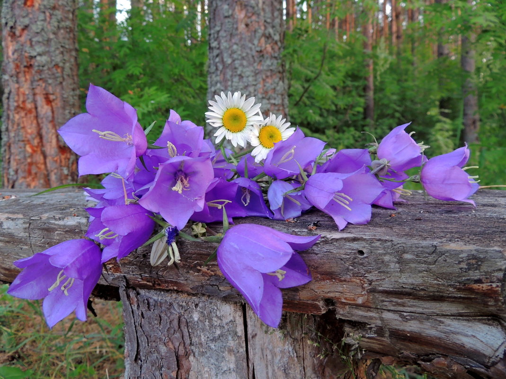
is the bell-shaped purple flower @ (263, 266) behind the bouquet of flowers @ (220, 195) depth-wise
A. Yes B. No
B.
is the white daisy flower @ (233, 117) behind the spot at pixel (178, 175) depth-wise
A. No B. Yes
B.
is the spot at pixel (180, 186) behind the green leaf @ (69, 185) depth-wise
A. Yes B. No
B.
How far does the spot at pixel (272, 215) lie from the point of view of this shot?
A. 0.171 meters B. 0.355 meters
B.
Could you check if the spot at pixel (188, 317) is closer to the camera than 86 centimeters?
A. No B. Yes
B.
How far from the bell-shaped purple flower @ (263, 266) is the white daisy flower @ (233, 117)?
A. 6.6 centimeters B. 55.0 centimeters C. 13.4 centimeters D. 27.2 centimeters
C.
